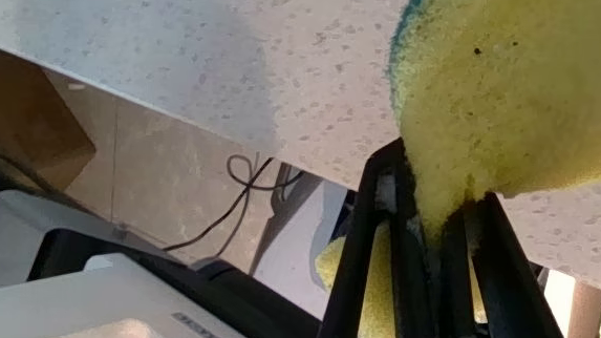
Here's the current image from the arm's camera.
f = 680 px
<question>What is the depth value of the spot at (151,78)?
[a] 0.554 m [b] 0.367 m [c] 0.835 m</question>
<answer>b</answer>
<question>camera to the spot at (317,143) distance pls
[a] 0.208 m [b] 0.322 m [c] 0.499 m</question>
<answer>b</answer>
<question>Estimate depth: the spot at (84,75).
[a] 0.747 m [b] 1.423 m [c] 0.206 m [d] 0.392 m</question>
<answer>d</answer>
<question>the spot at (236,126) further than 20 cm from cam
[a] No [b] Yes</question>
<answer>b</answer>
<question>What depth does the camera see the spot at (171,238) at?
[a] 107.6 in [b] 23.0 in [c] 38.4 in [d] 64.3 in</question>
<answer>d</answer>
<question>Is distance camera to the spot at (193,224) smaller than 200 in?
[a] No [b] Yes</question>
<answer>b</answer>
